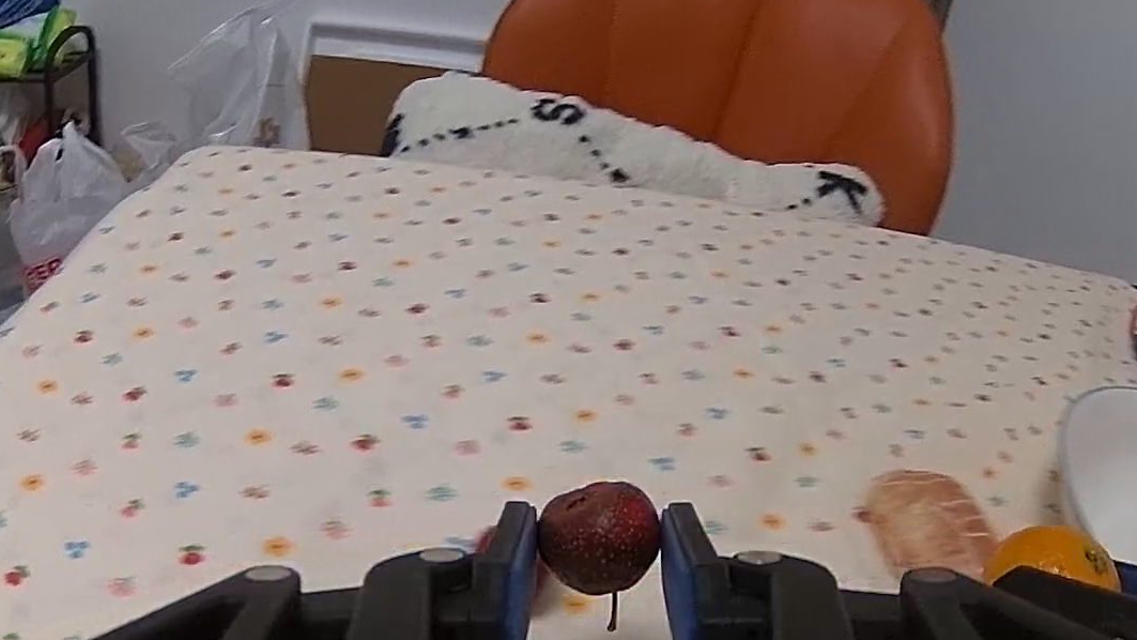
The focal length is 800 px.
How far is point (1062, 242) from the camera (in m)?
1.232
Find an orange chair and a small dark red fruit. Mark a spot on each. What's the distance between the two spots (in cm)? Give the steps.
Orange chair: pixel (741, 47), depth ≈ 78.0 cm
Small dark red fruit: pixel (599, 529), depth ≈ 15.0 cm
Difference in the image plane ≈ 36.3 cm
Depth difference = 78.0 - 15.0 = 63.0 cm
Distance = sqrt(difference in the image plane^2 + depth difference^2) = sqrt(36.3^2 + 63.0^2) = 72.7 cm
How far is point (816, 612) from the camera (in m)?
0.090
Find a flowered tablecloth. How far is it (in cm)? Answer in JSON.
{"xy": [399, 368], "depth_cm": 29.2}
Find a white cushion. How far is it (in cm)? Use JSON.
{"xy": [634, 143], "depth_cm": 71.7}
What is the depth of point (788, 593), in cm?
9.7
